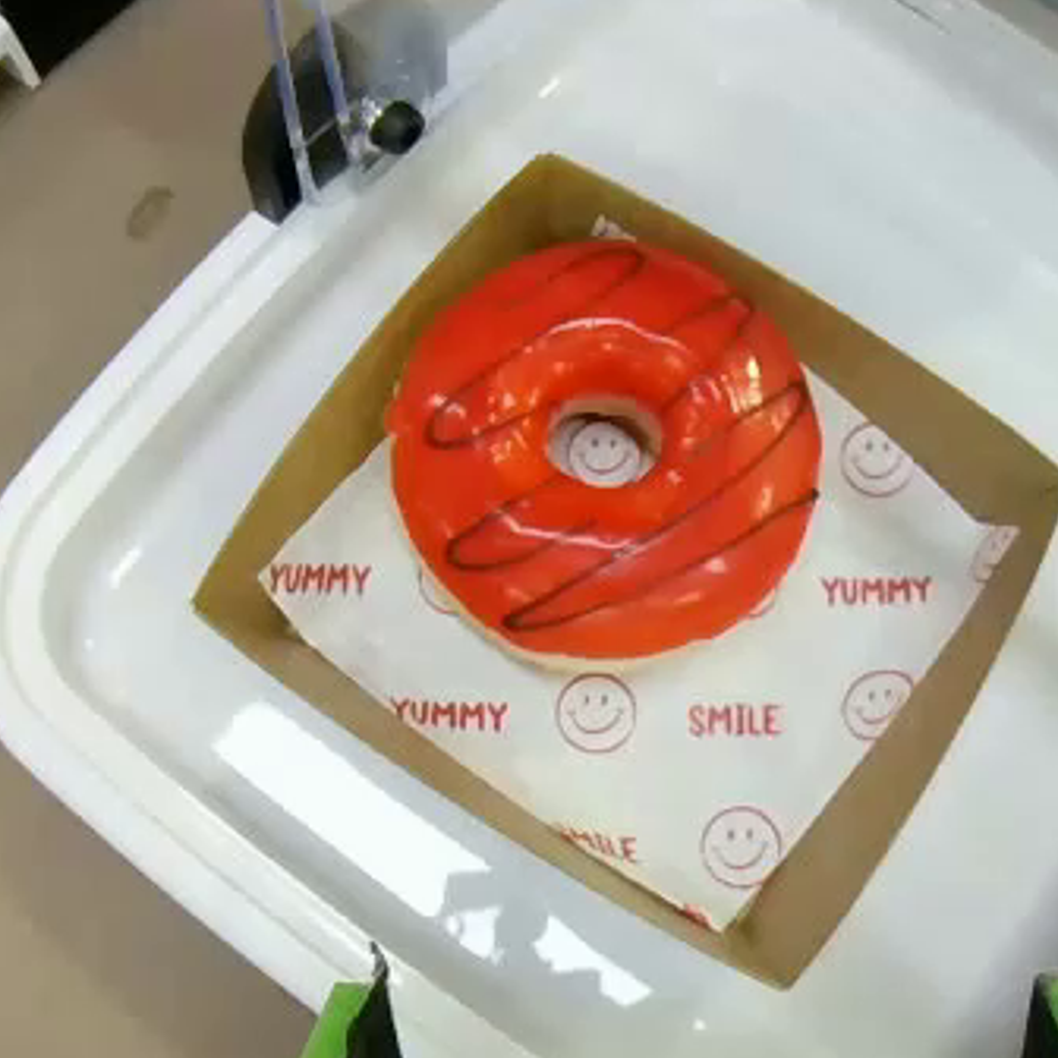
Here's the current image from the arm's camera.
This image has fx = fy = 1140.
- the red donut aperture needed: 86 mm.
